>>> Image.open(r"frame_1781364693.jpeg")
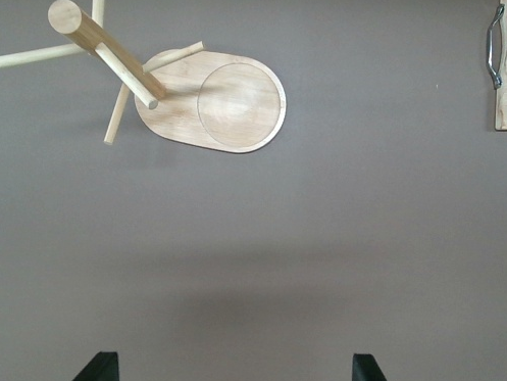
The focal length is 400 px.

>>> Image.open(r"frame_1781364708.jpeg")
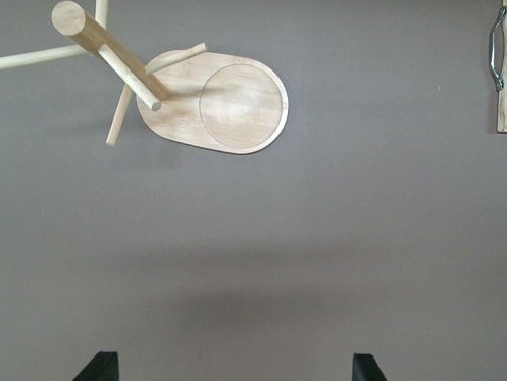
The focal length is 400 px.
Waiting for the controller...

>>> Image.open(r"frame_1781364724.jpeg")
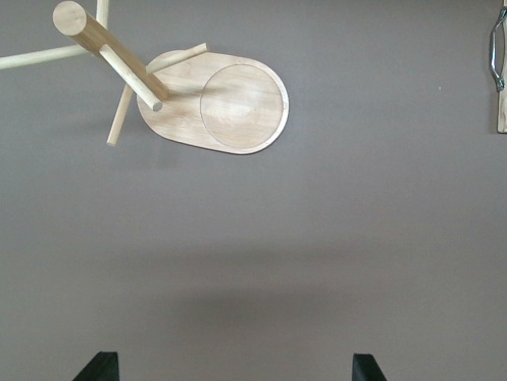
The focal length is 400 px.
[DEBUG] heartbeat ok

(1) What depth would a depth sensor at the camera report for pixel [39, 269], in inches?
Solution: ~23.5 inches
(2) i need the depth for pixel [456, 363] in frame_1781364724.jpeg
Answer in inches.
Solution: ~23.9 inches
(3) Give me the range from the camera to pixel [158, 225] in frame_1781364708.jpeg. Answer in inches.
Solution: ~23.4 inches
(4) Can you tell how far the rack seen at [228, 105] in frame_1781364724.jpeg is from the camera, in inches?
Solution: ~22.7 inches
